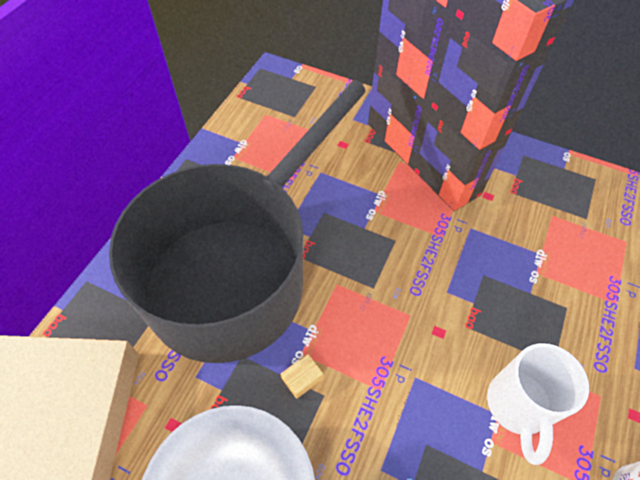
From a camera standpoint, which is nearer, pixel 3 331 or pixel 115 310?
pixel 115 310

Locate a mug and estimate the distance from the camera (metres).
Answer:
(545, 387), 0.539 metres

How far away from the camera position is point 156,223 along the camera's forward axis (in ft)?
1.935

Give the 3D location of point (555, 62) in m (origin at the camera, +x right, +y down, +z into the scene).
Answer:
(0.862, -0.649, 1.803)

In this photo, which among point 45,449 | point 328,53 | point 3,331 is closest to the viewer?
point 45,449

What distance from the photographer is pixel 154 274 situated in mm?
615

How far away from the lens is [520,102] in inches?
21.21

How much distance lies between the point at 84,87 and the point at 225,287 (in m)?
0.482

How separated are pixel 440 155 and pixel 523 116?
1.184m

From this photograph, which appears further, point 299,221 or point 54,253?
point 54,253

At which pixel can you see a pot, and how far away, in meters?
(219, 251), 0.633 meters

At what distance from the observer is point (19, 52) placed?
0.701 metres

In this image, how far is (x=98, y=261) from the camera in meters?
0.629

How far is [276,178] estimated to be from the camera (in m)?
0.556

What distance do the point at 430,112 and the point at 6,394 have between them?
1.850 feet

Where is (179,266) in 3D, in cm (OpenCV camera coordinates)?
(-17.7, 3.3, 62.1)

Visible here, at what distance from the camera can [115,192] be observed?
101.3 centimetres

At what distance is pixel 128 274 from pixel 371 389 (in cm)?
29.7

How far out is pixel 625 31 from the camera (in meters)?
1.905
